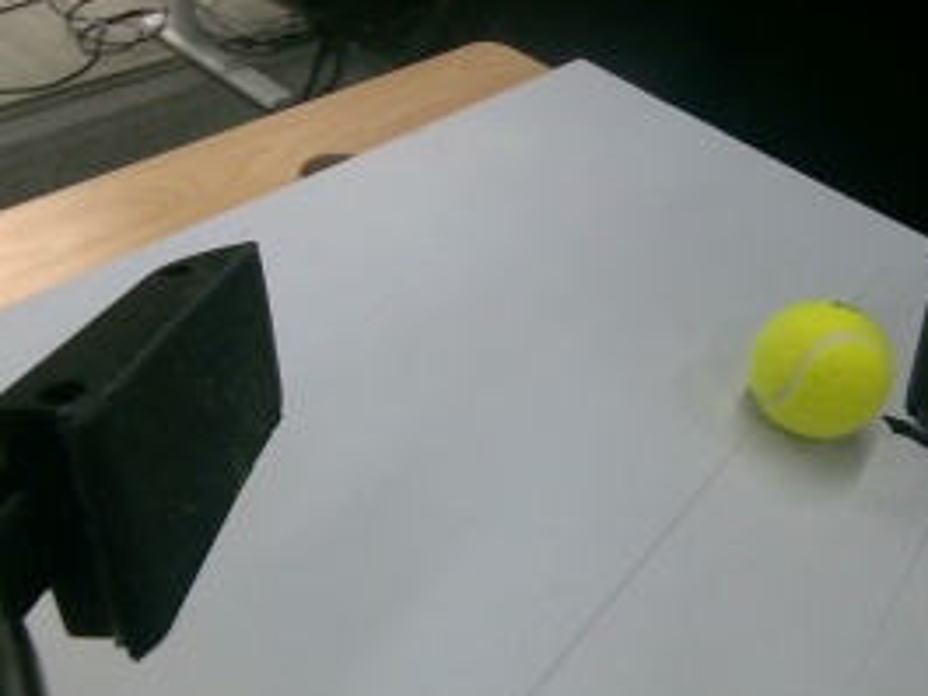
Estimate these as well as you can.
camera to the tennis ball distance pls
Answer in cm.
34.3
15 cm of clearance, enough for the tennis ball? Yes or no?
yes
